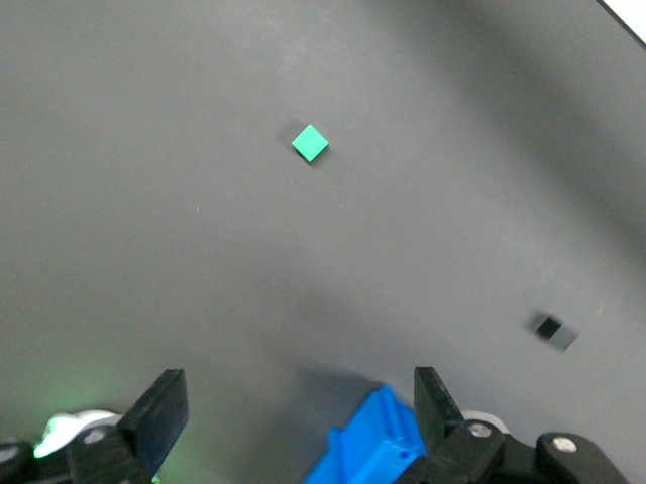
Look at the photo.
Compare the point at <332, 40> with the point at <586, 400>: which one is closer to the camera?
Answer: point at <332, 40>
what is distance between the point at <157, 345> and the point at <332, 40>
Give it in mm.
Answer: 528
I want to know how far the point at <157, 345> is from the camera. Give it in mm.
Answer: 624
